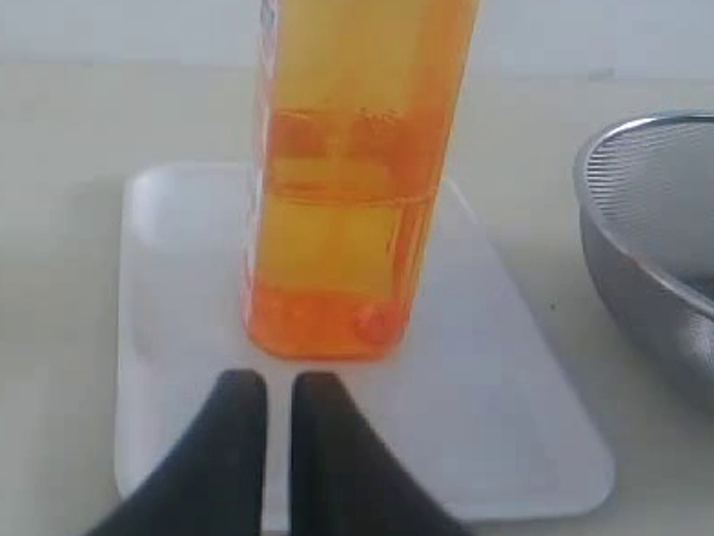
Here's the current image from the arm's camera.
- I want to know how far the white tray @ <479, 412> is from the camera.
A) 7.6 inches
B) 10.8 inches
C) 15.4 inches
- C
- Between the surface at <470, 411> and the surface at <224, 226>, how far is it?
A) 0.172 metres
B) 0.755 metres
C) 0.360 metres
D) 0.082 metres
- A
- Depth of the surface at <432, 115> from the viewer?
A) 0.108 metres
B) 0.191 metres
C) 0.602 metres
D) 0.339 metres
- D
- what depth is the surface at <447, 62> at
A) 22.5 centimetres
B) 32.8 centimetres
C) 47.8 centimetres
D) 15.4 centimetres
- B
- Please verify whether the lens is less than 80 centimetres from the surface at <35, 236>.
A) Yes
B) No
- A
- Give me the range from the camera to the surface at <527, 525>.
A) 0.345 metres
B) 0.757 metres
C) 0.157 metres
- A
